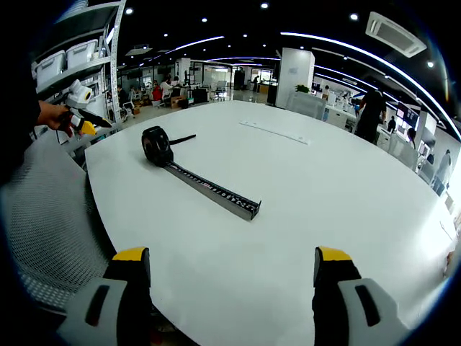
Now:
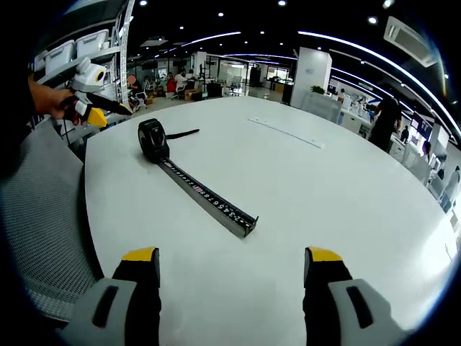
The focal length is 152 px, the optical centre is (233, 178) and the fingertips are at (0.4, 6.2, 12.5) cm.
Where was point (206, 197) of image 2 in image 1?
[214, 191]
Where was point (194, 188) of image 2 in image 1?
[203, 184]
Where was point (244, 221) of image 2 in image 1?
[250, 206]
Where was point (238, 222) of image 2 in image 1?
[244, 207]
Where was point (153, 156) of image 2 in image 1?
[159, 160]
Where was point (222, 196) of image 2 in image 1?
[227, 188]
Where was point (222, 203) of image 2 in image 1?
[228, 194]
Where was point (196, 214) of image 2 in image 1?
[205, 207]
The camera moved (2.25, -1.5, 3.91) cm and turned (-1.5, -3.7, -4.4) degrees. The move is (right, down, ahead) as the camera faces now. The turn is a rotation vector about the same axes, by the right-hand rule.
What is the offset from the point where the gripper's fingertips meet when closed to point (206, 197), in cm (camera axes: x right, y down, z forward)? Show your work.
Same point in image 1: (214, 191)
Lens distortion: small
Corrected for the turn = (214, 191) rotated by (1.5, 3.7, 4.4) degrees = (223, 186)
Parallax in x = 223 - 206 = 17 px
Pixels from centre = 223 - 233 = -10 px
Depth = (focal length * move right - pixels from centre * move ahead) / parallax = (152 * 2.25 - (-10) * 3.91) / 17 = (342 - (-39.1)) / 17 = 381.1 / 17 = 22.4 cm
Right of the camera = (x - centre x) * depth / focal length = (206 - 233) * 22.4 / 152 = -4.0 cm
Down from the camera = (y - centre y) * depth / focal length = (197 - 178) * 22.4 / 152 = 2.8 cm
From the fingertips = (right, down, depth) - fingertips = (-4.0, 2.8, 22.4) - (0.4, 6.2, 12.5) = (-4.4, -3.4, 9.9) cm
Between the fingers? no
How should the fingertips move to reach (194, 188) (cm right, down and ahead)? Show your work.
Same point in image 1: (203, 184)
Lens distortion: small
Corrected for the turn = (203, 184) rotated by (1.5, 3.7, 4.4) degrees = (213, 178)
Parallax in x = 213 - 194 = 19 px
Pixels from centre = 213 - 233 = -20 px
Depth = (focal length * move right - pixels from centre * move ahead) / parallax = (152 * 2.25 - (-20) * 3.91) / 19 = (342 - (-78.2)) / 19 = 420.2 / 19 = 22.1 cm
Right of the camera = (x - centre x) * depth / focal length = (194 - 233) * 22.1 / 152 = -5.7 cm
Down from the camera = (y - centre y) * depth / focal length = (188 - 178) * 22.1 / 152 = 1.5 cm
From the fingertips = (right, down, depth) - fingertips = (-5.7, 1.5, 22.1) - (0.4, 6.2, 12.5) = (-6.1, -4.7, 9.6) cm
Between the fingers? no
